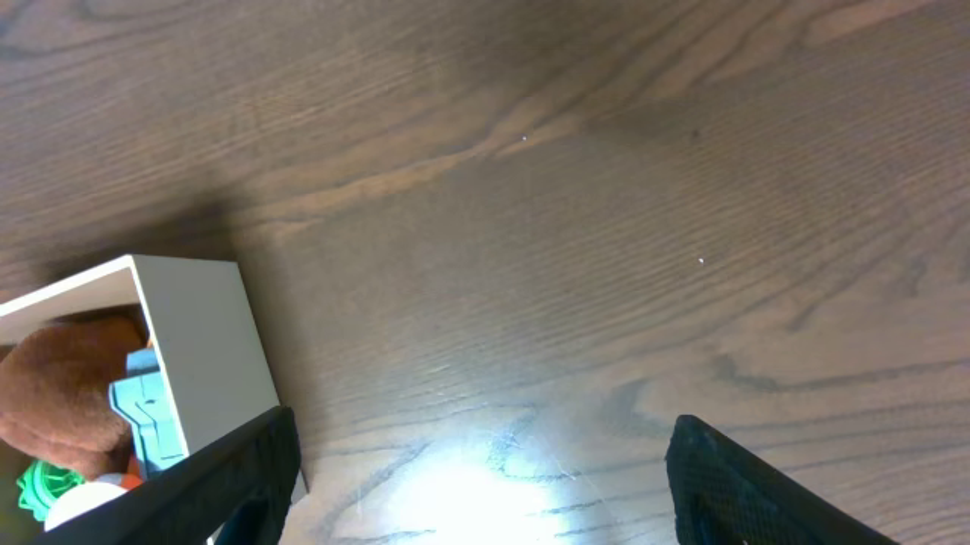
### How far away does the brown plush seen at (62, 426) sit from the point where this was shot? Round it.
31 cm

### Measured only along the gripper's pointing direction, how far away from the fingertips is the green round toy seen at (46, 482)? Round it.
17 cm

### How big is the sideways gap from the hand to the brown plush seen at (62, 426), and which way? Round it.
Left: 26 cm

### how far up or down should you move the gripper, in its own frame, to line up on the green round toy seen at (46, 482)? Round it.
Down: 20 cm

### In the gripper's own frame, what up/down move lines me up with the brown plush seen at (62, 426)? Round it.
Down: 14 cm

